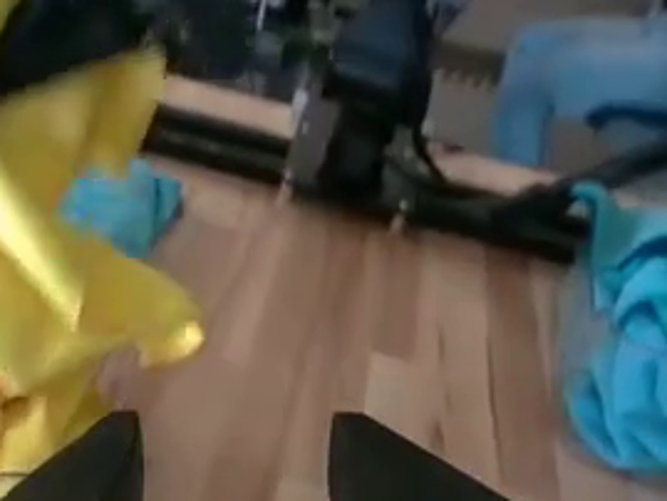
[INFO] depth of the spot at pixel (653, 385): 55.3 centimeters
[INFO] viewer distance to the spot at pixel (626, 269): 61.7 centimeters
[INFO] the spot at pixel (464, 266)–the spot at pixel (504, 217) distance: 7.4 centimeters
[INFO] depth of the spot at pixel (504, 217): 79.6 centimeters
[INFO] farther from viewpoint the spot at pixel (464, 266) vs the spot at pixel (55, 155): the spot at pixel (464, 266)
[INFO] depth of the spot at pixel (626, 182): 75.0 centimeters
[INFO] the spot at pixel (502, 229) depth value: 79.4 centimeters
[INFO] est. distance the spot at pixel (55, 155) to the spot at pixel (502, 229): 52.9 centimeters
